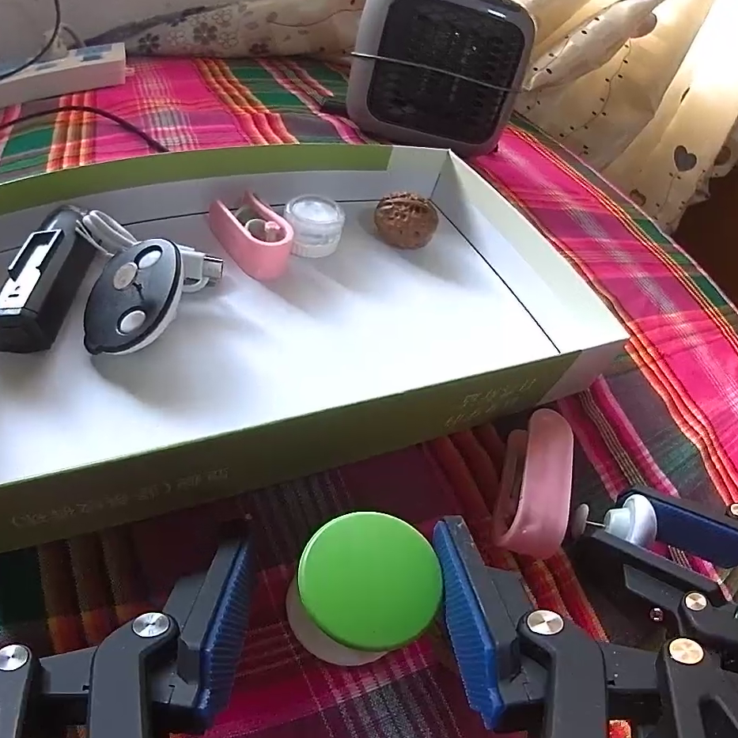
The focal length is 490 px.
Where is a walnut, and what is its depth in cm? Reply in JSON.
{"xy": [405, 222], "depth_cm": 21.3}
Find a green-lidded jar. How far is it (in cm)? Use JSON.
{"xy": [369, 597], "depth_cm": 10.2}
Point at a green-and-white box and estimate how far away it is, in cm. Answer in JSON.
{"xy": [157, 494], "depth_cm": 11.7}
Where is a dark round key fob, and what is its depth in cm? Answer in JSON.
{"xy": [132, 297], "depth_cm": 15.1}
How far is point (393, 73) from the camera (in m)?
0.268
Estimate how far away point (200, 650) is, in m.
0.072
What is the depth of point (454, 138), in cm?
30.1
